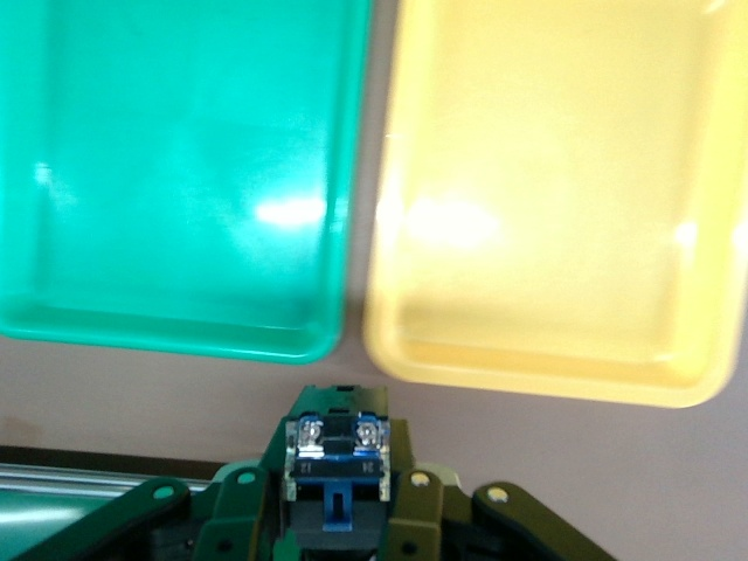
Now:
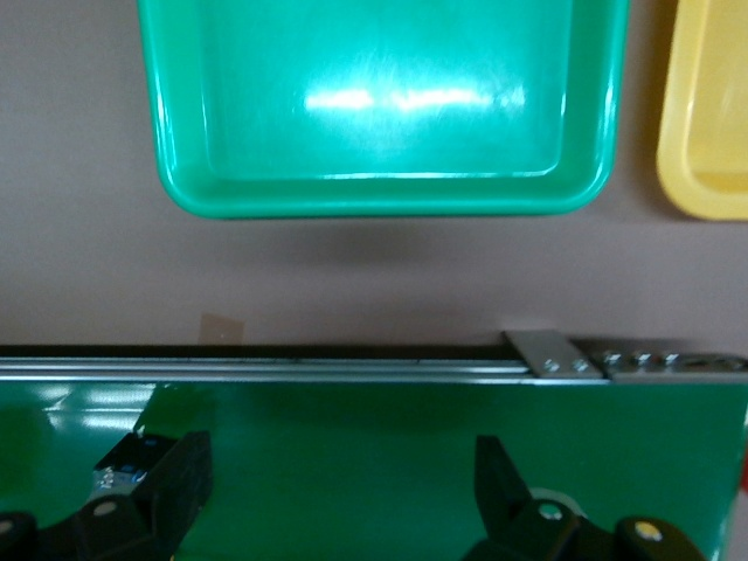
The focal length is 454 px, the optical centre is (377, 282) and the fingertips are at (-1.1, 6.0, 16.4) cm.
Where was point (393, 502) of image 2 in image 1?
out of view
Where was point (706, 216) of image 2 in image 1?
[402, 376]
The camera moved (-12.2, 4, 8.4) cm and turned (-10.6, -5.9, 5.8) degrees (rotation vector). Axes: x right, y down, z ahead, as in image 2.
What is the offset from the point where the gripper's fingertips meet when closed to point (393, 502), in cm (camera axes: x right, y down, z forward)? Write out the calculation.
Same point in image 1: out of view, so can't triangulate
Depth by eye ≈ 24.5 cm
Right of the camera = (x − centre x) × depth ÷ focal length = (393 − 377) × 24.5 ÷ 454 = 0.9 cm
Down from the camera = (y − centre y) × depth ÷ focal length = (502 − 282) × 24.5 ÷ 454 = 11.9 cm
From the fingertips = (right, down, depth) − fingertips = (0.9, 11.9, 24.5) − (-1.1, 6.0, 16.4) = (2.0, 5.9, 8.1) cm
Would the fingertips close on that exact spot? no
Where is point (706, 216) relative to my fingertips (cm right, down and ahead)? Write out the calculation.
Same point in image 1: (402, 376)
Lens distortion: small
Corrected for the turn = (402, 376) rotated by (10.6, 5.9, -5.8) degrees = (454, 286)
Shift in x = 454 − 706 = -252 px
Pixels from centre = 454 − 377 = 77 px
Depth = (focal length × move right − pixels from centre × move ahead) ÷ shift = (454 × (-12.2) − 77 × 8.4) ÷ (-252) = (-5538.8 − 646.8) ÷ (-252) = -6185.6 ÷ (-252) = 24.5 cm
Right of the camera ≈ 18.0 cm
Down from the camera ≈ -3.6 cm
From the fingertips = (right, down, depth) − fingertips = (18.0, -3.6, 24.5) − (-1.1, 6.0, 16.4) = (19.1, -9.6, 8.1) cm
Would the fingertips close on that exact spot? no
